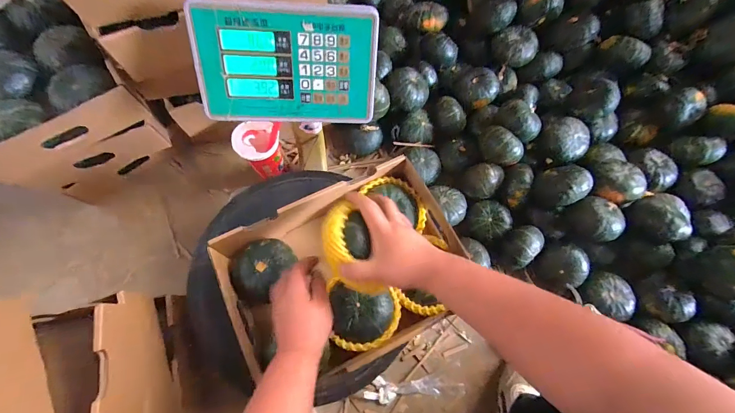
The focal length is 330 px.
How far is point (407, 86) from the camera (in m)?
0.69
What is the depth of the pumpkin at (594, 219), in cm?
63.8
